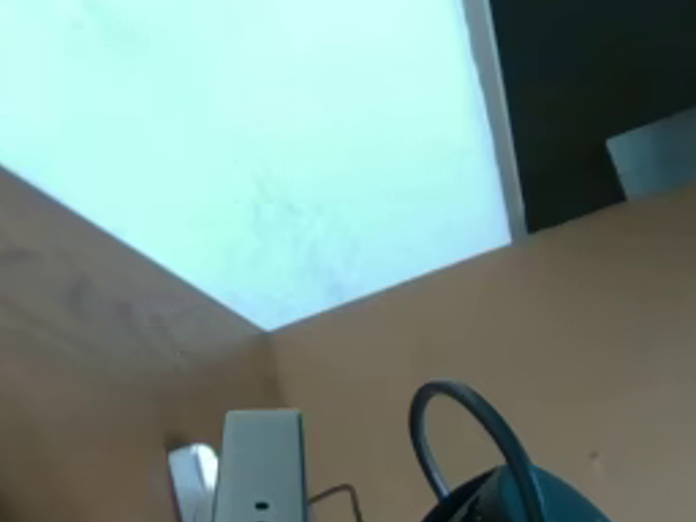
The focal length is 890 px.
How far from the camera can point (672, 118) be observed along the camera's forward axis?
1.181 metres

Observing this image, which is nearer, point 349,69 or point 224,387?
point 349,69

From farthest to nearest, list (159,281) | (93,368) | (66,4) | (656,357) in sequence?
(656,357)
(159,281)
(93,368)
(66,4)

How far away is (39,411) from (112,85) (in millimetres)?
234

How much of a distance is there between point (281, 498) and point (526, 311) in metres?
1.080

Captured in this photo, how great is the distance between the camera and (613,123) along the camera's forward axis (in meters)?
1.124

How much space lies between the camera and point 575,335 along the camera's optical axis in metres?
1.123

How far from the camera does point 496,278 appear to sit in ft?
3.855

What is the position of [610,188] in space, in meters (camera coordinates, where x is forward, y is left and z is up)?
(1.167, -0.332, 0.089)

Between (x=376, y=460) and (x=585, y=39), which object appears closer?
(x=585, y=39)

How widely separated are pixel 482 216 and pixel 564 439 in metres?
0.291

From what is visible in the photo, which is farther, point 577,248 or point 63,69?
point 577,248

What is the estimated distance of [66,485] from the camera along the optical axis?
58.8 centimetres

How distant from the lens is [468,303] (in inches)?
46.31

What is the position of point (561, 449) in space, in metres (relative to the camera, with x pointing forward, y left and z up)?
(1.089, -0.260, -0.233)

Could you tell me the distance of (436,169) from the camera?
924 mm

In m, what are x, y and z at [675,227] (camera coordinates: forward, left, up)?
(1.127, -0.401, 0.039)

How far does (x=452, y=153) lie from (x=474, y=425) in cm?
39.1

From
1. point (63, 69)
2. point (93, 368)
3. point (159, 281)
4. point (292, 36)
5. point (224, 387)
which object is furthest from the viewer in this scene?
point (224, 387)

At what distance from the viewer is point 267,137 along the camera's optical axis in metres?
0.763

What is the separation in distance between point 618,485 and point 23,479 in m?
0.752

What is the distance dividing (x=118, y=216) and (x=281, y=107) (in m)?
0.199

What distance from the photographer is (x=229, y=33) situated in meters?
0.615
